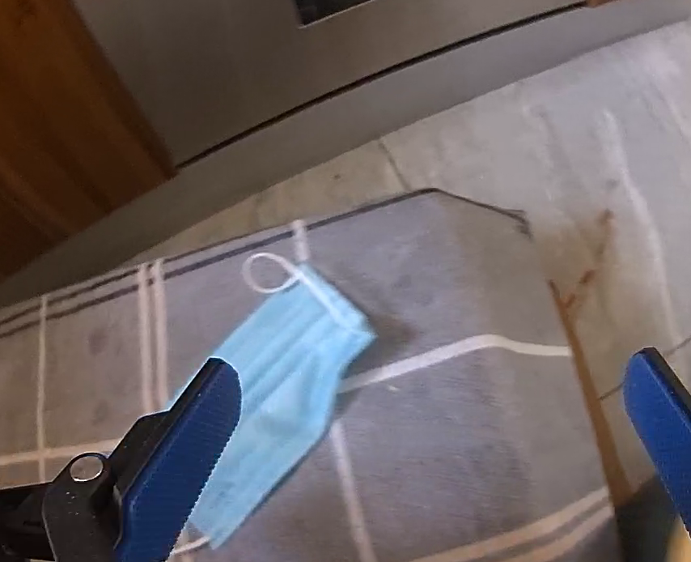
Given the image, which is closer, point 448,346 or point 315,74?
point 448,346

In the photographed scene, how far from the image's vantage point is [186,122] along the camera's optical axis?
0.531 metres

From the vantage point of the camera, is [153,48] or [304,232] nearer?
[304,232]

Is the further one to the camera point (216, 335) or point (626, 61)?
point (626, 61)

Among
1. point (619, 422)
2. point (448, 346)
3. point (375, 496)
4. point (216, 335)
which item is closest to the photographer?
point (375, 496)

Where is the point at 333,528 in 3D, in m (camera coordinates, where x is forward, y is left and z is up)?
(0.251, 0.011, -0.136)

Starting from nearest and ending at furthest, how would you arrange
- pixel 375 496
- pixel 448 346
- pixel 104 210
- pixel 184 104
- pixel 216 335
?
pixel 375 496 → pixel 448 346 → pixel 216 335 → pixel 184 104 → pixel 104 210

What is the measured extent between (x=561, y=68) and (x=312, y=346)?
59.9 centimetres

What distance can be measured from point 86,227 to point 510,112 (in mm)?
596

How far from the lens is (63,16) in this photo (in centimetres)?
36.7

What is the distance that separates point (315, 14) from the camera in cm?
46.9

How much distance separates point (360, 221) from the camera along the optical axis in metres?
0.329

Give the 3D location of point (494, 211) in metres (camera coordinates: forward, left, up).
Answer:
(0.358, -0.111, 0.051)

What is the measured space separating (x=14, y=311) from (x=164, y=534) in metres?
0.412

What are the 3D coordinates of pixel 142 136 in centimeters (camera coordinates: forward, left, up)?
(52.2, 23.7, 15.6)

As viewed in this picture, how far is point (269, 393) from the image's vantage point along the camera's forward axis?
0.949 ft

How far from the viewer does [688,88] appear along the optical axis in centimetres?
56.9

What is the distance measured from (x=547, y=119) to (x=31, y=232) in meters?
0.710

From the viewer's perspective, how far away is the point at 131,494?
0.239ft

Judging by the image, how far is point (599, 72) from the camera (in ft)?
2.044

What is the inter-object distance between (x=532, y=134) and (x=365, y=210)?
1.260ft

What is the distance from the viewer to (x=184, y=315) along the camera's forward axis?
33.5cm

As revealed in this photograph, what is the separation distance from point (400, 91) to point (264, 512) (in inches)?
20.38
